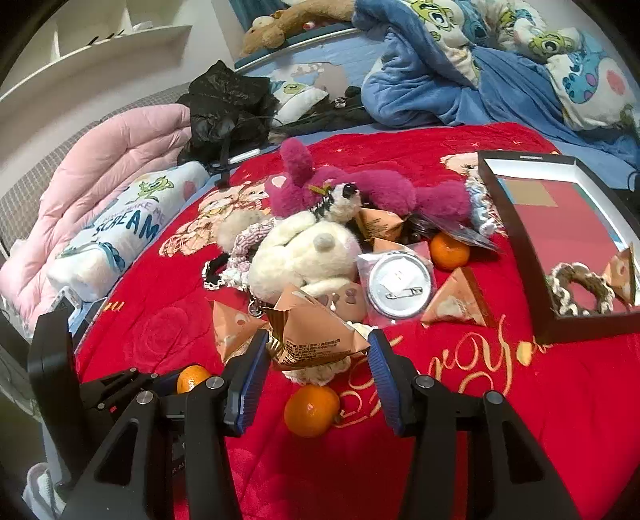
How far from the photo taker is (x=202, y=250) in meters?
0.368

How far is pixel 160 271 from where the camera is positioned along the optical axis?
36.2 centimetres

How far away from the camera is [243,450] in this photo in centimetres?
13.4

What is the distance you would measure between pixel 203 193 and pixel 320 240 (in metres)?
0.599

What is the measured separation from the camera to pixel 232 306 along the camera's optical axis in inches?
10.09

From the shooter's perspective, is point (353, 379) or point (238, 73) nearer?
point (353, 379)

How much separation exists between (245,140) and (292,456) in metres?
1.027

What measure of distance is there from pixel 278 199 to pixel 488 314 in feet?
0.821

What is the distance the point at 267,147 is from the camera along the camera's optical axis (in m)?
0.892

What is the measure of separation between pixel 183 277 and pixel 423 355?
12.95 inches

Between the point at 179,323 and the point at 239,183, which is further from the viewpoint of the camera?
the point at 239,183

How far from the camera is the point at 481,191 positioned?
0.189 meters

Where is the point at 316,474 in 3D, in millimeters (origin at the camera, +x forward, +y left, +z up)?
(116, 1, -127)

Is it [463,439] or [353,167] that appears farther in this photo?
[353,167]

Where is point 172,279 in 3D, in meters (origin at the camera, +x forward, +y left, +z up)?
(0.332, 0.224, -0.012)

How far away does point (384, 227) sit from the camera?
21.6 cm

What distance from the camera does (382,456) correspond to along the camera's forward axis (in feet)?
0.380

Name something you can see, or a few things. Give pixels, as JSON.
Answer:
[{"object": "pale wall", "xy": [208, 43]}]
